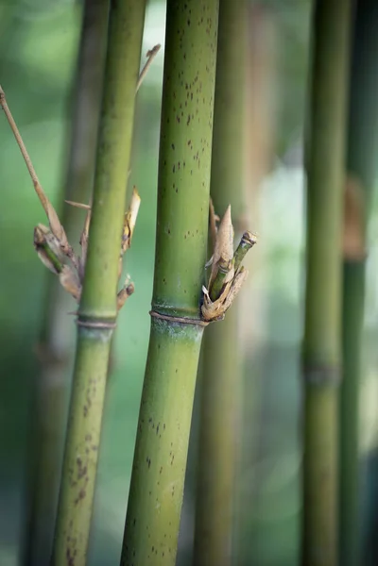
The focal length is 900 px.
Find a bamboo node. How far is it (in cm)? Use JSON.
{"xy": [179, 319], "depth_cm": 43.2}
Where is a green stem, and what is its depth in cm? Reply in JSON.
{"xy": [244, 248], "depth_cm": 42.4}
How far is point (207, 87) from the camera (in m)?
0.43
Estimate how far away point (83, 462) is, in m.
0.46
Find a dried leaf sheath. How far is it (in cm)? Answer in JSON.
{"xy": [224, 268], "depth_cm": 41.6}
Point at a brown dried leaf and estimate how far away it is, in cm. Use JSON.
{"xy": [223, 245], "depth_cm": 41.8}
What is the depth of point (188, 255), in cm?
43.5
